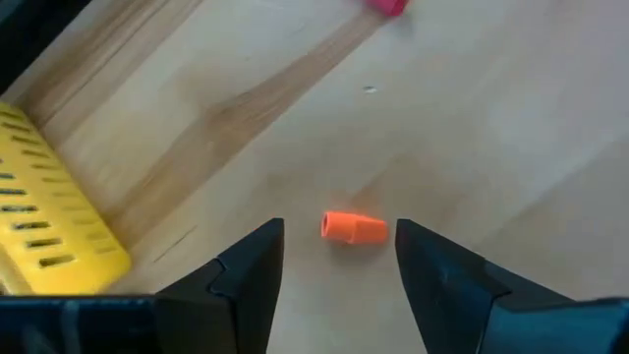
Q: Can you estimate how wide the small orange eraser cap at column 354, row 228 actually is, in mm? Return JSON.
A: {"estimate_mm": 12}
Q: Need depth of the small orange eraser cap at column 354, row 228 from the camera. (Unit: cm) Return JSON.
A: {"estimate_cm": 12}
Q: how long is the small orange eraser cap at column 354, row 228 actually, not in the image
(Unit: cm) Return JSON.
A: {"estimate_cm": 3}
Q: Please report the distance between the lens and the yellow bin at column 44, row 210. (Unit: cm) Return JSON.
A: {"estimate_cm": 12}
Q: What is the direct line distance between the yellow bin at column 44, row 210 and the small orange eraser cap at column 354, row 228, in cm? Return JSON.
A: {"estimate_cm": 12}
